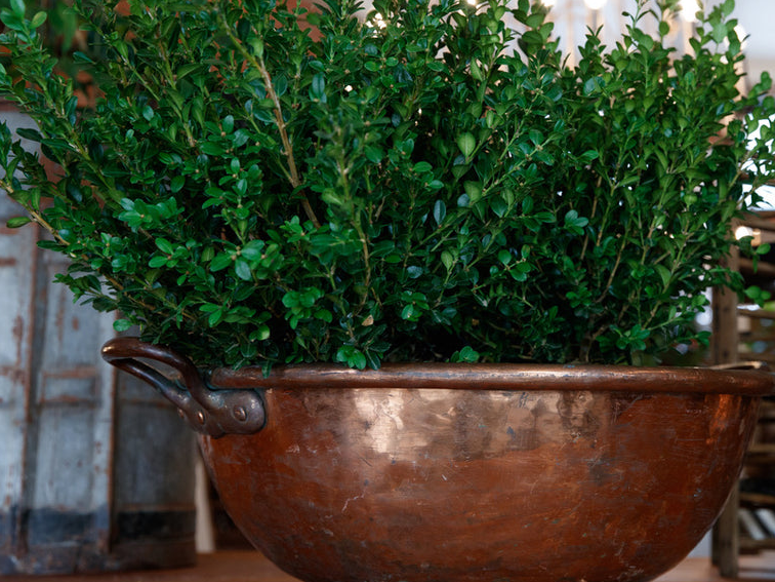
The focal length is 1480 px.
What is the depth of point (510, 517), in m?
1.068
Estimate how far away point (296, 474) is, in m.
1.083
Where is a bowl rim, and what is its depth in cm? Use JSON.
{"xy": [514, 376], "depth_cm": 104.7}
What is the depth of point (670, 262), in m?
1.145
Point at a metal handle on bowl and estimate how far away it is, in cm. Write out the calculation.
Location: (193, 389)
Edges: (105, 343), (262, 427)
Apparent size = sqrt((262 - 105)**2 + (427 - 343)**2) = 178 px
Physical size ~ 13.4 cm
Distance = focal length * physical size / apparent size = 1480 * 13.4 / 178 = 111.4 cm
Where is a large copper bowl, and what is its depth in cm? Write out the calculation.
Location: (471, 470)
Edges: (104, 350), (733, 475)
Apparent size = sqrt((733 - 104)**2 + (475 - 350)**2) = 641 px
Physical size ~ 46.8 cm
Distance = focal length * physical size / apparent size = 1480 * 46.8 / 641 = 108.1 cm
